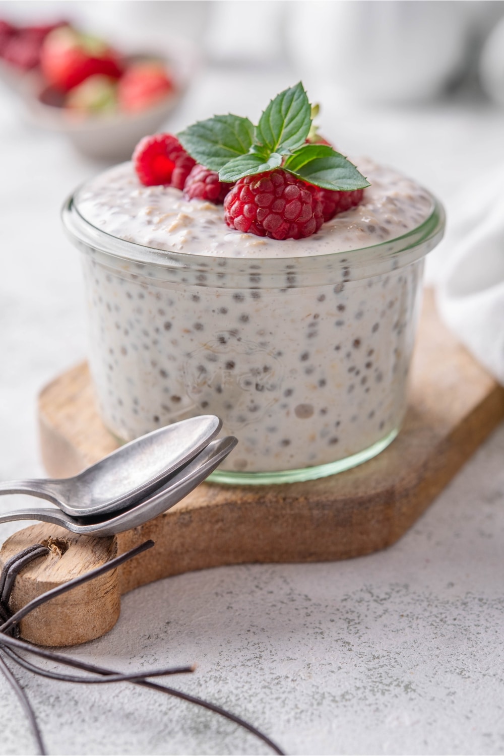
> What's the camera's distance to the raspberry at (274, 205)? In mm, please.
277 millimetres
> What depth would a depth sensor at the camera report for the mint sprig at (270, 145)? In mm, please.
291 millimetres
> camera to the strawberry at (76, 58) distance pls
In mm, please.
542 millimetres
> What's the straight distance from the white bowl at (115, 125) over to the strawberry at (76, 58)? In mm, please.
48 millimetres
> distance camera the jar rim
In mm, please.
274 millimetres
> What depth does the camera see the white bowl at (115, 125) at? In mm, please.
514 millimetres
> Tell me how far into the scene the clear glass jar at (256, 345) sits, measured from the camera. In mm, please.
283 millimetres
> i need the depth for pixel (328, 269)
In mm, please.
276 millimetres
